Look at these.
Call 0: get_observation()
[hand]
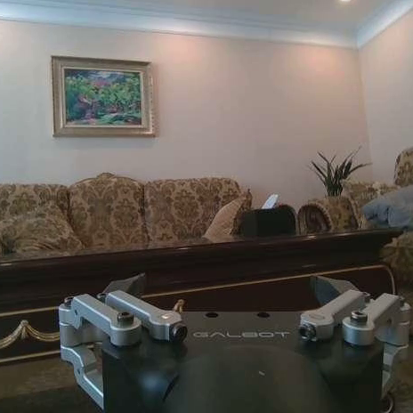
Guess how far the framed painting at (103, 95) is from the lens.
approx. 2.87 m
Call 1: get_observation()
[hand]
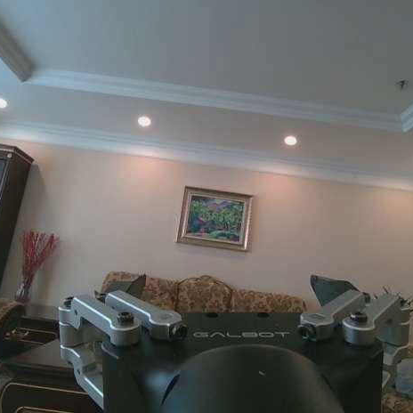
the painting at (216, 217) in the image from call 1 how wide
approx. 0.78 m
